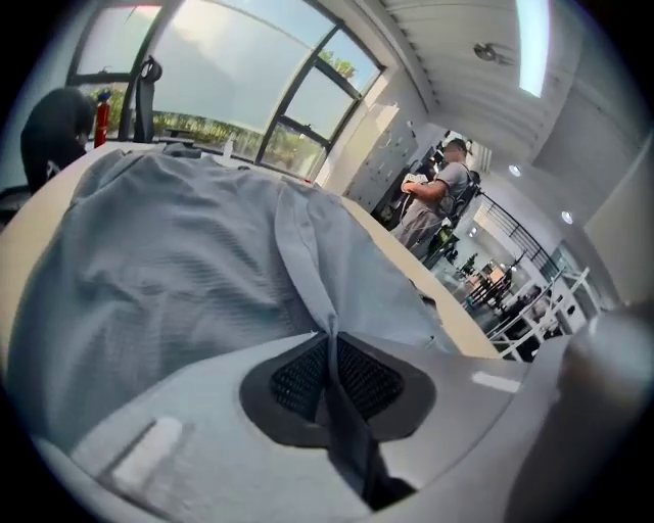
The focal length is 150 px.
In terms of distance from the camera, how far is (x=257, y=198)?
0.233 m

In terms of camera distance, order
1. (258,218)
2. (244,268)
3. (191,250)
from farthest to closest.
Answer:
(258,218) > (244,268) > (191,250)

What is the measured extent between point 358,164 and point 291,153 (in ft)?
3.075

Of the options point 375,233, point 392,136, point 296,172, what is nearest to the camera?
point 375,233

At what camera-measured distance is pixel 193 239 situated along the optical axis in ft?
0.406

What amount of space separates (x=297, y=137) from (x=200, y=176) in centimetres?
212.3

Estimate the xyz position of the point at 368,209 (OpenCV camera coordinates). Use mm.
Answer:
(646, -797, 2439)

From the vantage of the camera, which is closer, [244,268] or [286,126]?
[244,268]

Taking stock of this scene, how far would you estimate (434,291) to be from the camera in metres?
0.426

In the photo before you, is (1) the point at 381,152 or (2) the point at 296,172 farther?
(2) the point at 296,172

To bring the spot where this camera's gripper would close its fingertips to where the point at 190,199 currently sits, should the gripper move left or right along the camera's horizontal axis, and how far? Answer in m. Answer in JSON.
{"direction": "left", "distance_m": 0.185}

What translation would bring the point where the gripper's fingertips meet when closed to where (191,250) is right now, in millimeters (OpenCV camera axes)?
(-134, -60, 4)

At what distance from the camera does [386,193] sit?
2.615 metres

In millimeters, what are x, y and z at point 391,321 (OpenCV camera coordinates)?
(84, 84, 189)

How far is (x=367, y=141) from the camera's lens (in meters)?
1.576

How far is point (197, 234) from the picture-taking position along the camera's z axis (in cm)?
13.0

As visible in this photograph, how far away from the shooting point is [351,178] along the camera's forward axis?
1771mm

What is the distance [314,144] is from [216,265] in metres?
2.410

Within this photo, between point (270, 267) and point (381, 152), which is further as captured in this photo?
point (381, 152)

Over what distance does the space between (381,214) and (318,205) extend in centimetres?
302.4

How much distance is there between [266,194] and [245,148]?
1.995m

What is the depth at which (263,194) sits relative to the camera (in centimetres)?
24.4

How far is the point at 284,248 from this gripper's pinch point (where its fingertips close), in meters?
0.105

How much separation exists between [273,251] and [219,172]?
0.218 m

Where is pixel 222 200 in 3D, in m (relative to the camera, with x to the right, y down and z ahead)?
(-0.157, -0.084, 0.192)

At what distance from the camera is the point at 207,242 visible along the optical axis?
0.435 ft
